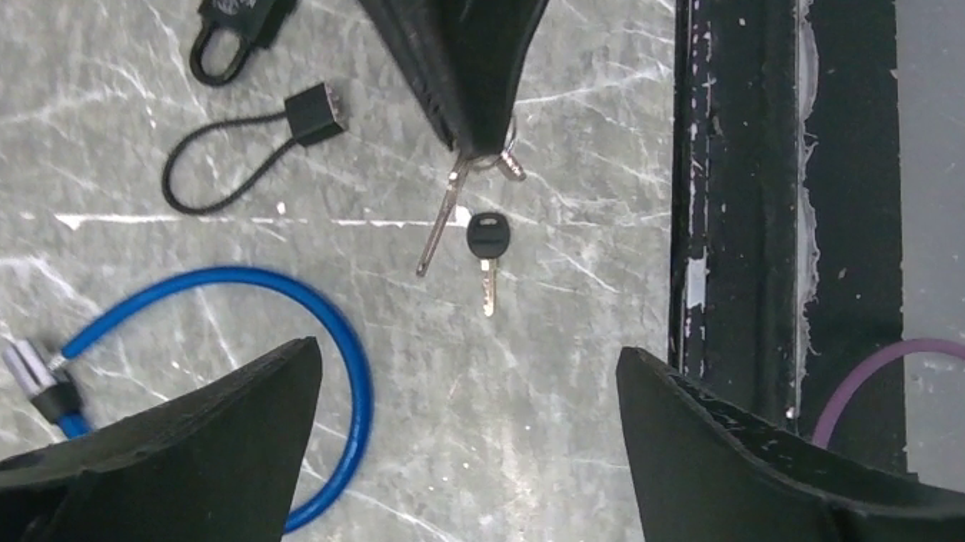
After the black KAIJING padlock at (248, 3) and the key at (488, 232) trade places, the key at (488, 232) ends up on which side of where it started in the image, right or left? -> Left.
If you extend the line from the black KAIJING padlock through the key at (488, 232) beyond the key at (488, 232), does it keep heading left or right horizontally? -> Right.
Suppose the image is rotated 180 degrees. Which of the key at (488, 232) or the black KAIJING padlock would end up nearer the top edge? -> The key.
